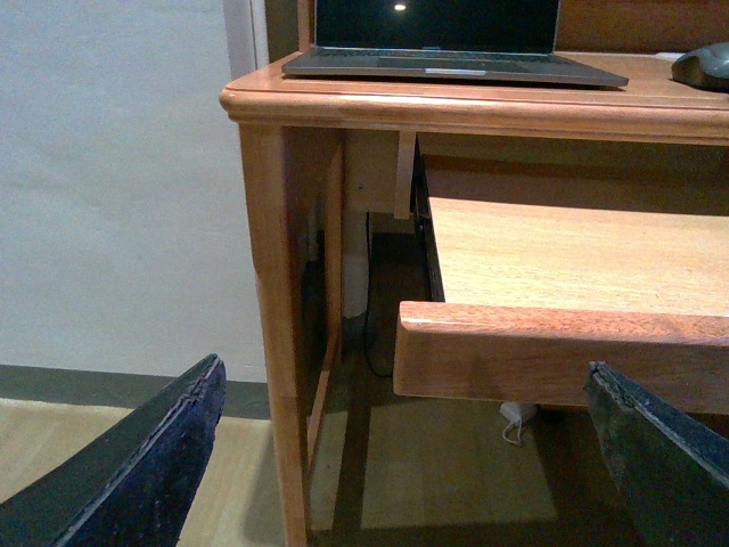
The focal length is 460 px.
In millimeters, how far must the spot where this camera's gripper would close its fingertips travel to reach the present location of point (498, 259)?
212

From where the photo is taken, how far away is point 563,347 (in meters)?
0.207

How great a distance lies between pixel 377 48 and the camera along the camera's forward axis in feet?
1.907

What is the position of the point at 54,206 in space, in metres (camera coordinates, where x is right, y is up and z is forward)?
(-0.518, 0.122, 0.753)

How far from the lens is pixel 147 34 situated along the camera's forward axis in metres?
0.616

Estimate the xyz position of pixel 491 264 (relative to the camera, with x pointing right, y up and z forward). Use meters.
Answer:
(0.081, 0.010, 0.289)

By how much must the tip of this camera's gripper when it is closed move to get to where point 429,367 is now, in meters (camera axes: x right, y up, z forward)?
(0.023, -0.020, 0.116)

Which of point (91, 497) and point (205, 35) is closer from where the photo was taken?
point (91, 497)

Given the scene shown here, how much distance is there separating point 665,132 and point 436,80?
0.594ft

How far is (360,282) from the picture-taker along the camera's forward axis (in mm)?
1035

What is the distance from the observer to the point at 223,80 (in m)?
0.643

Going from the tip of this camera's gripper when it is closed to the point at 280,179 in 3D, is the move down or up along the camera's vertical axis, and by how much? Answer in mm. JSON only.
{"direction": "up", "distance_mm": 109}

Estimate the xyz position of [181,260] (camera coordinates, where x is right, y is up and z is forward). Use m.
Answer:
(-0.319, 0.034, 0.795)

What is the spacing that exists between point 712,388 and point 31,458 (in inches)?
43.31

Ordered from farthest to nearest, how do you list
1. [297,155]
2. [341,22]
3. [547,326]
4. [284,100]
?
1. [341,22]
2. [297,155]
3. [284,100]
4. [547,326]

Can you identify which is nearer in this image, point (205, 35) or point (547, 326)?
point (547, 326)

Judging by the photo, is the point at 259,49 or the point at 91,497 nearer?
the point at 91,497

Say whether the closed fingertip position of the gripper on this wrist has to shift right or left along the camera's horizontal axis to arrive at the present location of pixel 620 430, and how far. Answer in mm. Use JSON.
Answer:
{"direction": "right", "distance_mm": 41}

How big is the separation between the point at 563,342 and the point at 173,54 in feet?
2.128

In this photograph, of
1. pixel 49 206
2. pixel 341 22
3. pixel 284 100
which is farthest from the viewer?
pixel 49 206

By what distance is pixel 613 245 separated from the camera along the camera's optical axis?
0.320m

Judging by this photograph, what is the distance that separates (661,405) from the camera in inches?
3.26

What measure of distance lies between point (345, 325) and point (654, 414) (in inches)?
40.15

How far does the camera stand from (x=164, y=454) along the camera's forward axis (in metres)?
0.075

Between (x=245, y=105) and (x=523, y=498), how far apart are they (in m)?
0.815

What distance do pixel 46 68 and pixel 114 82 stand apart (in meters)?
0.096

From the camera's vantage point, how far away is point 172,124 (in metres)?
0.673
